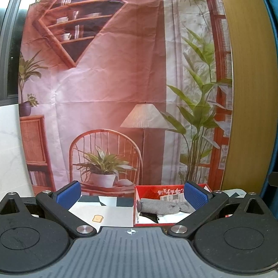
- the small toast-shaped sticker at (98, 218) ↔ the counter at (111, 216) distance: 55 mm
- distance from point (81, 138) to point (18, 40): 954 mm
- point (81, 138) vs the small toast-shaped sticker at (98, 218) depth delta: 211 mm
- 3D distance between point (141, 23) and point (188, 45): 255 mm
